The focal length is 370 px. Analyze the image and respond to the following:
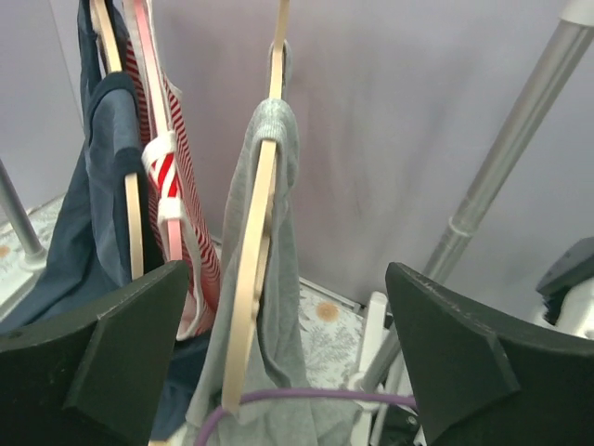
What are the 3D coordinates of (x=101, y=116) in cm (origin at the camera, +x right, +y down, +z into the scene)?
(-12.8, -7.4, 24.5)

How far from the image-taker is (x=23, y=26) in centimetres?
57.7

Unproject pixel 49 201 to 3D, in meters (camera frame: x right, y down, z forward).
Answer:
(-0.500, -0.052, 0.749)

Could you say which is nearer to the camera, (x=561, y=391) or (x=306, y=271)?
(x=561, y=391)

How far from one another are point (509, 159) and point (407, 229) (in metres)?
0.316

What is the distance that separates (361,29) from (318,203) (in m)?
0.268

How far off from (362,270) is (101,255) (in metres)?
0.435

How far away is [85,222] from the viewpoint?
52.9 cm

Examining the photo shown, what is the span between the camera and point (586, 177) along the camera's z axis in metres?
0.419

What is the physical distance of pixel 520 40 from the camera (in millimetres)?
362

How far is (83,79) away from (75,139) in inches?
16.20

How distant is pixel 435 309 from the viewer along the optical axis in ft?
0.331

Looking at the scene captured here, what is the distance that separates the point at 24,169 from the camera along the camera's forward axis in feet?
2.240

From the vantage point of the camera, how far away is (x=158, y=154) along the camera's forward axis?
220 mm

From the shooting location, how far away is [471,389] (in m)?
0.081

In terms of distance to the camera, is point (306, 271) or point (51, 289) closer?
point (51, 289)

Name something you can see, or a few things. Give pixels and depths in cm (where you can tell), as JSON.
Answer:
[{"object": "navy garment", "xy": [93, 213], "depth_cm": 45.5}, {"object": "hanger", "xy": [251, 259]}, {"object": "purple cable", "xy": [371, 400]}, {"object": "rack pole", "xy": [502, 167], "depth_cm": 25.6}]

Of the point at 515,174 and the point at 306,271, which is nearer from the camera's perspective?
the point at 515,174
